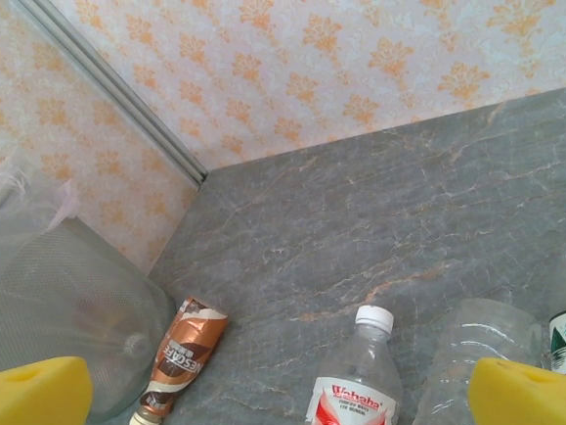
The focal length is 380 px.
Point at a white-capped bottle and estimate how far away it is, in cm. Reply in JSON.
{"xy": [351, 416], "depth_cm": 27.0}
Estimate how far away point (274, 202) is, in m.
0.610
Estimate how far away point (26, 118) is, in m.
0.630
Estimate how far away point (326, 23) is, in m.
0.484
